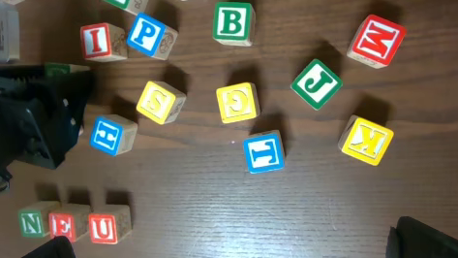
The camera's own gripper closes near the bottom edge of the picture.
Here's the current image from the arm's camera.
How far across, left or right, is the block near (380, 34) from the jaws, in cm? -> Something like 11.5 centimeters to the right.
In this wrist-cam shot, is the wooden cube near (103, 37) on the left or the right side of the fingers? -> The wooden cube near (103, 37)? left.
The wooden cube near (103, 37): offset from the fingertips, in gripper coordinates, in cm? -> Go 11.2 centimeters to the left, 3.6 centimeters up and 22.6 centimeters forward.
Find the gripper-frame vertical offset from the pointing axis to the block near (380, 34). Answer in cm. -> The TCP, moving up or down in the tool frame to center on the block near (380, 34), needs to go 4.5 centimeters up.
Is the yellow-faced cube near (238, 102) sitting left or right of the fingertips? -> It's right for the yellow-faced cube near (238, 102).
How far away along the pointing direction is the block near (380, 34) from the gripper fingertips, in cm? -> Around 17.3 centimeters forward.
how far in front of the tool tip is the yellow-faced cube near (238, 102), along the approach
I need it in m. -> About 0.182 meters, forward only.
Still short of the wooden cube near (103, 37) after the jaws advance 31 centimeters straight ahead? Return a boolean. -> False
